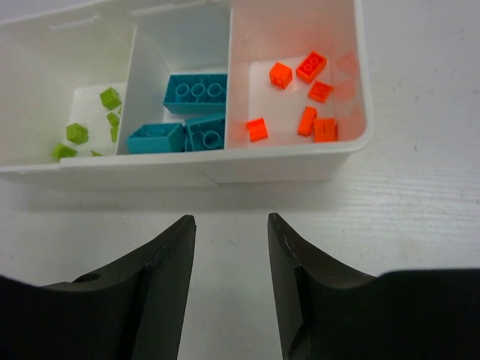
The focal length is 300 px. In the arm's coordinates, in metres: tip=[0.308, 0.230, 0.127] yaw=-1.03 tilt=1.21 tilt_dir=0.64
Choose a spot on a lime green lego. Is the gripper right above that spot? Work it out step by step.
Lime green lego: at (77, 134)
Spot straight below the gripper: (268, 244)
Gap right in the image ≈ -0.189 m
Gap up in the image ≈ 0.114 m
Image right, in the arm's axes = (cos(yaw), sin(yaw)) = (cos(-1.03), sin(-1.03)) = (0.515, -0.857)
Image up, in the arm's axes = (-sin(yaw), cos(yaw)) = (0.857, 0.515)
Move = gap right × image right + gap up × image up = -0.189 × (0.515, -0.857) + 0.114 × (0.857, 0.515) = (0.000, 0.221) m
Goal = tip + move = (0.308, 0.230) + (0.000, 0.221) = (0.308, 0.451) m
Length of the move = √(0.000² + 0.221²) = 0.221 m
Lined up (within 0.02 m)? 0.221 ≥ 0.02, so no
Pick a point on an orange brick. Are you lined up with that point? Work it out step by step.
Orange brick: at (305, 127)
Spot straight below the gripper: (268, 244)
Gap right in the image ≈ 0.038 m
Gap up in the image ≈ 0.094 m
Image right, in the arm's axes = (cos(yaw), sin(yaw)) = (cos(-1.03), sin(-1.03)) = (0.515, -0.857)
Image up, in the arm's axes = (-sin(yaw), cos(yaw)) = (0.857, 0.515)
Move = gap right × image right + gap up × image up = 0.038 × (0.515, -0.857) + 0.094 × (0.857, 0.515) = (0.100, 0.016) m
Goal = tip + move = (0.308, 0.230) + (0.100, 0.016) = (0.408, 0.246) m
Length of the move = √(0.100² + 0.016²) = 0.101 m
Lined up (within 0.02 m)? 0.101 ≥ 0.02, so no
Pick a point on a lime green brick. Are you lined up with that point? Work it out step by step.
Lime green brick: at (62, 150)
Spot straight below the gripper: (268, 244)
Gap right in the image ≈ -0.207 m
Gap up in the image ≈ 0.099 m
Image right, in the arm's axes = (cos(yaw), sin(yaw)) = (cos(-1.03), sin(-1.03)) = (0.515, -0.857)
Image up, in the arm's axes = (-sin(yaw), cos(yaw)) = (0.857, 0.515)
Move = gap right × image right + gap up × image up = -0.207 × (0.515, -0.857) + 0.099 × (0.857, 0.515) = (-0.022, 0.228) m
Goal = tip + move = (0.308, 0.230) + (-0.022, 0.228) = (0.286, 0.458) m
Length of the move = √((-0.022)² + 0.228²) = 0.229 m
Lined up (within 0.02 m)? 0.229 ≥ 0.02, so no
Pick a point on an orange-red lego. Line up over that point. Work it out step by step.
Orange-red lego: at (280, 73)
Spot straight below the gripper: (268, 244)
Gap right in the image ≈ 0.021 m
Gap up in the image ≈ 0.144 m
Image right, in the arm's axes = (cos(yaw), sin(yaw)) = (cos(-1.03), sin(-1.03)) = (0.515, -0.857)
Image up, in the arm's axes = (-sin(yaw), cos(yaw)) = (0.857, 0.515)
Move = gap right × image right + gap up × image up = 0.021 × (0.515, -0.857) + 0.144 × (0.857, 0.515) = (0.134, 0.056) m
Goal = tip + move = (0.308, 0.230) + (0.134, 0.056) = (0.442, 0.286) m
Length of the move = √(0.134² + 0.056²) = 0.145 m
Lined up before moving (within 0.02 m)? 0.145 ≥ 0.02, so no
